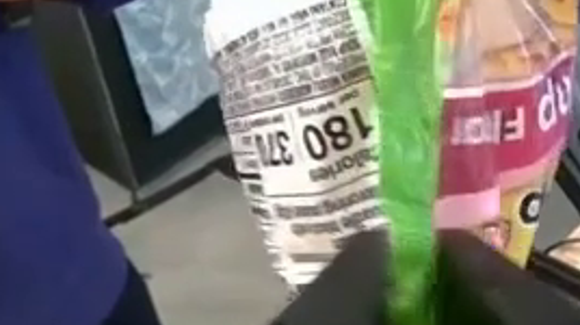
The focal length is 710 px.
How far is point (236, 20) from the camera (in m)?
0.104
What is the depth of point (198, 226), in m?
2.276
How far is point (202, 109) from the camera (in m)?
2.655
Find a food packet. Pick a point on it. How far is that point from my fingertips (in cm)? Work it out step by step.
Where the fingertips would meet: at (425, 268), depth ≈ 10.9 cm
Food packet: at (392, 24), depth ≈ 9.5 cm
Forward = object depth − fingertip depth = 9.5 − 10.9 = -1.4 cm
Right of the fingertips ≈ -0.6 cm
Down from the fingertips ≈ -3.5 cm
Distance = √(forward² + right² + down²) = √((-1.4)² + (-0.6)² + (-3.5)²) = 3.8 cm
